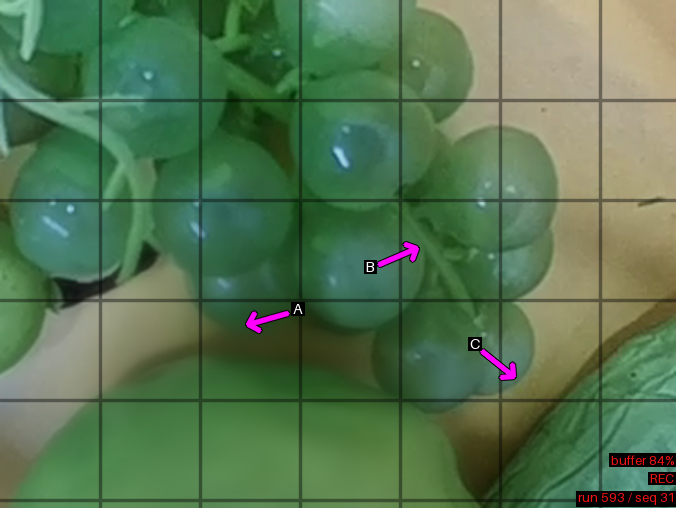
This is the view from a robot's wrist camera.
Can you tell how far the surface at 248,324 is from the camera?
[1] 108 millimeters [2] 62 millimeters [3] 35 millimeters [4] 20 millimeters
[1]
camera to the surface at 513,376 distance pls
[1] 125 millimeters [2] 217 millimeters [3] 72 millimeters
[1]
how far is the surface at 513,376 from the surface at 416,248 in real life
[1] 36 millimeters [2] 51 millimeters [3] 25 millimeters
[1]
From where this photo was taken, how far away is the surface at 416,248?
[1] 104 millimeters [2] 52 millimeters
[1]
